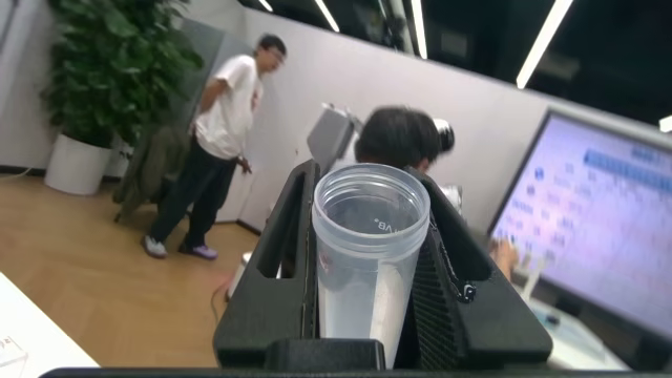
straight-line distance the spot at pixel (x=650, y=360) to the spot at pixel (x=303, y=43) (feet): 12.1
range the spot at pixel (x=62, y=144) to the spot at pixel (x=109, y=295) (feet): 5.0
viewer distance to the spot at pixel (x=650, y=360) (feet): 7.0
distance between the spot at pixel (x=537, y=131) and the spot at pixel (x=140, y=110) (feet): 9.7
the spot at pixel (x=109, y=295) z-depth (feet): 5.3
